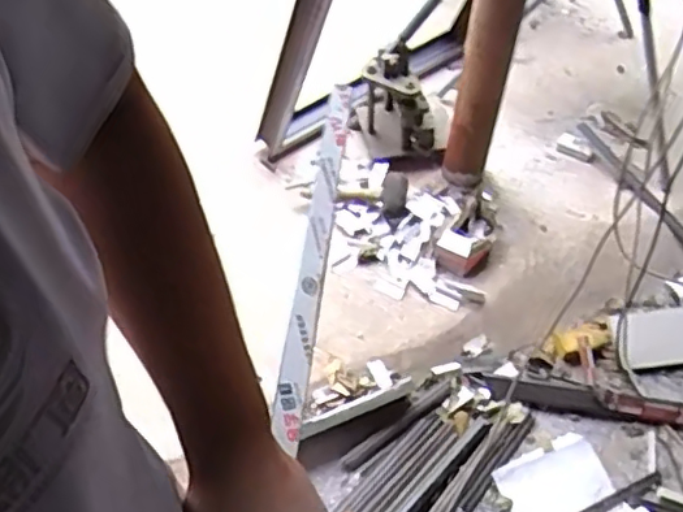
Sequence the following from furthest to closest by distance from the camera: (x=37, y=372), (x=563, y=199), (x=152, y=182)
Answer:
1. (x=563, y=199)
2. (x=152, y=182)
3. (x=37, y=372)

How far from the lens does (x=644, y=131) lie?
213.1cm

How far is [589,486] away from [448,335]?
1.394 feet

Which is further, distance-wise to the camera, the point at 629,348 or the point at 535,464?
the point at 629,348

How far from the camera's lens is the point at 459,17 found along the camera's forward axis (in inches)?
87.86

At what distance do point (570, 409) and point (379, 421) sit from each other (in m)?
0.421

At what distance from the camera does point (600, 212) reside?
6.301 ft

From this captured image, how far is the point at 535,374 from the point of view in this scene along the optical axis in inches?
65.17

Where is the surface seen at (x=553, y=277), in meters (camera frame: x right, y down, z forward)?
(0.500, 0.052, 1.784)

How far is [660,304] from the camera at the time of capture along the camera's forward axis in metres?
1.791

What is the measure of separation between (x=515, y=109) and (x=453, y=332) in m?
0.882

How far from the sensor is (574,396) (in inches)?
63.90

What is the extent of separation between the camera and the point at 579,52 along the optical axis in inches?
95.41

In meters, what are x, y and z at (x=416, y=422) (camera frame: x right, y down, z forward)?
(0.156, 0.346, 1.547)

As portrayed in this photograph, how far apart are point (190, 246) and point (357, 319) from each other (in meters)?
1.215

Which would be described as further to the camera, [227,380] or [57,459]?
[227,380]

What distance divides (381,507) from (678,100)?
1.553 metres

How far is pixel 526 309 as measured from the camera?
1.729m

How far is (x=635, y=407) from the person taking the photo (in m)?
1.622

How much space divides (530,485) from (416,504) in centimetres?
23.6

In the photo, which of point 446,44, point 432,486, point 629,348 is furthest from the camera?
point 446,44

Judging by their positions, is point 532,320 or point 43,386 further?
point 532,320

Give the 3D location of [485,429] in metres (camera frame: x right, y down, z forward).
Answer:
(0.303, 0.365, 1.570)
